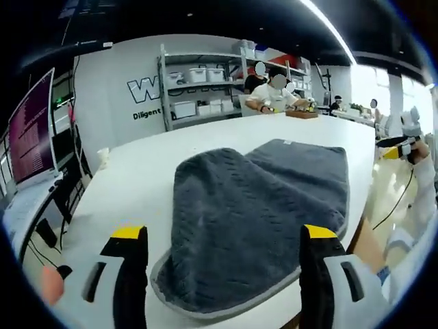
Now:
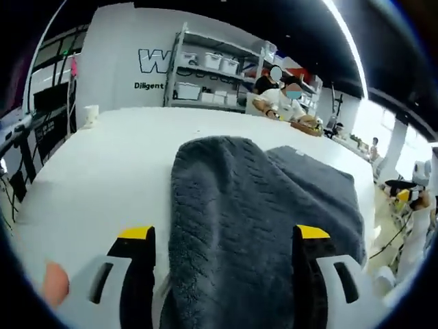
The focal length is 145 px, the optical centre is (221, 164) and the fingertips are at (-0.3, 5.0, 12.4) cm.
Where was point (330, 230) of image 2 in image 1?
[299, 207]
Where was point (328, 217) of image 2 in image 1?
[298, 195]
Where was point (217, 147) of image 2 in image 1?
[200, 161]
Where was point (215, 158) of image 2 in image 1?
[201, 169]
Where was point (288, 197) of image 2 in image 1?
[260, 186]
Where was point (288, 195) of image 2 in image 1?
[261, 183]
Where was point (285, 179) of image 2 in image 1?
[258, 172]
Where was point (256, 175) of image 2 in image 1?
[235, 174]
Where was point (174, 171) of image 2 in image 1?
[174, 185]
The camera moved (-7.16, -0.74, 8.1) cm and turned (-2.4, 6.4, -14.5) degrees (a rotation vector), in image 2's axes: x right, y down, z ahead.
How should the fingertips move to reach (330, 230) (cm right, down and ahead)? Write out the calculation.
Same point in image 1: (299, 207)
Lens distortion: too large to triangulate
Depth ~ 15.3 cm
Right of the camera ~ 16.2 cm
Down from the camera ~ 9.9 cm
From the fingertips = (right, down, depth) - fingertips = (16.2, 9.9, 15.3) - (-0.3, 5.0, 12.4) = (16.5, 4.9, 2.9) cm
If I closed now, would that point be between the fingertips? no
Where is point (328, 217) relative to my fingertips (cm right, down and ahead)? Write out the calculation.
Same point in image 1: (298, 195)
Lens distortion: too large to triangulate
Depth ~ 17.1 cm
Right of the camera ~ 16.9 cm
Down from the camera ~ 8.4 cm
From the fingertips = (right, down, depth) - fingertips = (16.9, 8.4, 17.1) - (-0.3, 5.0, 12.4) = (17.2, 3.4, 4.7) cm
If I closed now, would that point be between the fingertips? no
